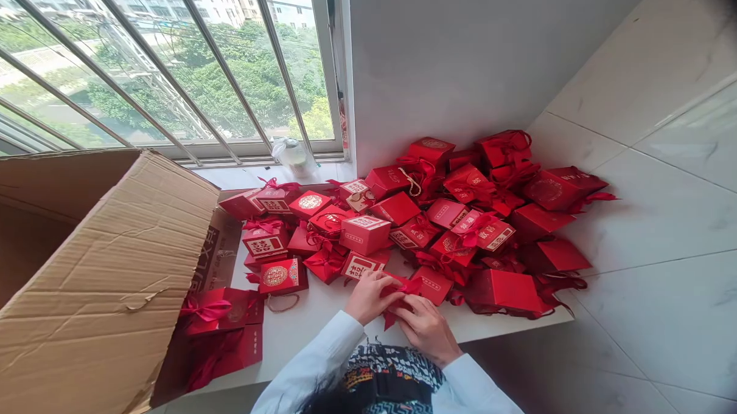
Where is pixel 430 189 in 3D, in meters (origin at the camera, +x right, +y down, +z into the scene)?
(0.179, -0.067, 0.548)

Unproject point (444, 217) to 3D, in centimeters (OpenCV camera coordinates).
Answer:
(20.8, 3.9, 52.2)

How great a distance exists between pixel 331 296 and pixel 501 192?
61.4 cm

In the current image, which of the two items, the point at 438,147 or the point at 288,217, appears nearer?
the point at 438,147

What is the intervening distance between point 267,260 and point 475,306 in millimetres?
592

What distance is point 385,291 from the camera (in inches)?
15.65

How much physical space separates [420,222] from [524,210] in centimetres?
25.5

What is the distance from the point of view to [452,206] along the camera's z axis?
524 mm

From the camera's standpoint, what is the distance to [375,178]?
51.9 cm

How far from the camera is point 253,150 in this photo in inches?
27.69

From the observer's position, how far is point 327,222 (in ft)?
1.70

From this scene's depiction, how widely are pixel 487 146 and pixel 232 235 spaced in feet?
2.73

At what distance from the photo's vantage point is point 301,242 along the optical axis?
0.57m

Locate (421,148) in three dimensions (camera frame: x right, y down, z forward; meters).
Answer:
(0.134, -0.197, 0.479)

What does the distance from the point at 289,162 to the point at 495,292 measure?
27.20 inches

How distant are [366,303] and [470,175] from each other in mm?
426

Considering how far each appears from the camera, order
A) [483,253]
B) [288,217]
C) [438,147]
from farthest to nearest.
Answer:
[288,217]
[483,253]
[438,147]

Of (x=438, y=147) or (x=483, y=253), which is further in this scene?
(x=483, y=253)

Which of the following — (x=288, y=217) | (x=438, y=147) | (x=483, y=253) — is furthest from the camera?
(x=288, y=217)

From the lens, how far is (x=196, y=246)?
40.9 cm

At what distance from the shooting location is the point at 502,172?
0.49 m

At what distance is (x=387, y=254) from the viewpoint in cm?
52.3
